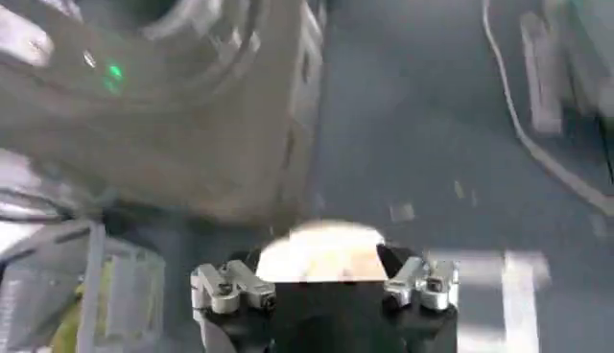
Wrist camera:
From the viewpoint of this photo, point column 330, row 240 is 429 millimeters away.
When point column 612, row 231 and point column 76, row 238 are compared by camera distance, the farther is point column 76, row 238.
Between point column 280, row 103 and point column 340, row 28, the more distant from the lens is point column 340, row 28.
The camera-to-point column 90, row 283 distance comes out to 582 millimeters.
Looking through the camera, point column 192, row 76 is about 421 millimeters away.
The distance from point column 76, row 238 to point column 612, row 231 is 944 millimeters.
